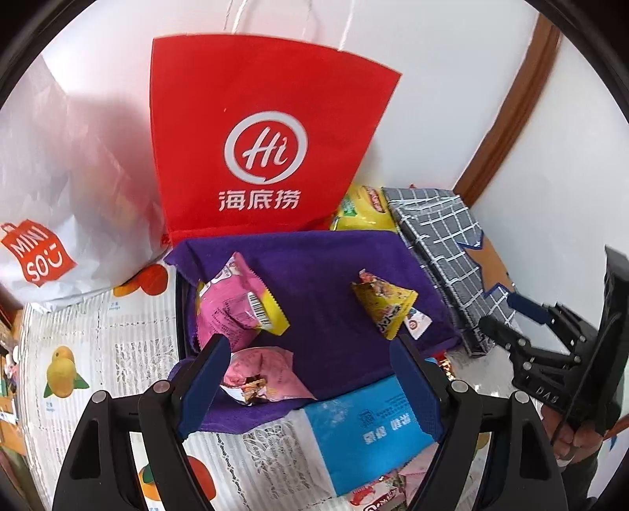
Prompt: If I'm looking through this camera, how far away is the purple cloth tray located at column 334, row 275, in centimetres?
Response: It's 33.3 cm away.

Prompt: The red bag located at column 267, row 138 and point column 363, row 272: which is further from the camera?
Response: It's point column 363, row 272.

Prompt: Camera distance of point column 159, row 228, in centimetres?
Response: Roughly 27.8 cm from the viewpoint.

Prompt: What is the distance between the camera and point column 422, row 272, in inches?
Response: 13.4 in.

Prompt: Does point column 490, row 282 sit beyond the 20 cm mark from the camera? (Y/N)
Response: Y

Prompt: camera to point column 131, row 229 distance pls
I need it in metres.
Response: Approximately 0.216 m.

